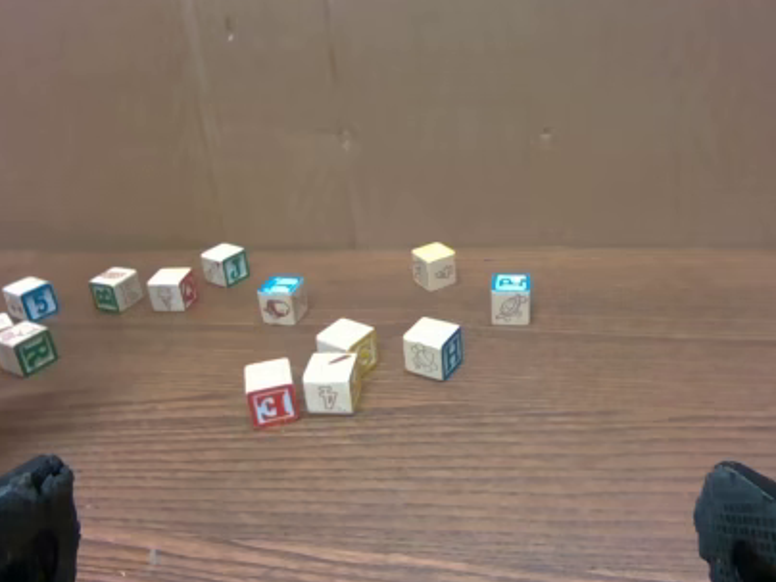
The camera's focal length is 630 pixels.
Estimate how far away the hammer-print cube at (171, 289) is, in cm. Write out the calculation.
Real size ≈ 4.1 cm
Edges: (148, 289), (196, 289)
Size in pixels = 196 − 148 = 48 px
Distance from the camera = focal length × real size ÷ size in pixels = 630 × 4.1 ÷ 48 = 53.8 cm
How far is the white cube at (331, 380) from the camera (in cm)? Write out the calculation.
Real size ≈ 3.8 cm
Edges: (331, 354), (331, 413)
Size in pixels = 413 − 354 = 59 px
Distance from the camera = focal length × real size ÷ size in pixels = 630 × 3.8 ÷ 59 = 40.6 cm
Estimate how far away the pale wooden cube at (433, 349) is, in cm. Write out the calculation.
Real size ≈ 4.1 cm
Edges: (433, 319), (433, 379)
Size in pixels = 379 − 319 = 60 px
Distance from the camera = focal length × real size ÷ size in pixels = 630 × 4.1 ÷ 60 = 43.0 cm
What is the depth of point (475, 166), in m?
0.589
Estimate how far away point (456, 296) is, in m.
0.541
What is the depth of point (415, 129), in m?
0.583
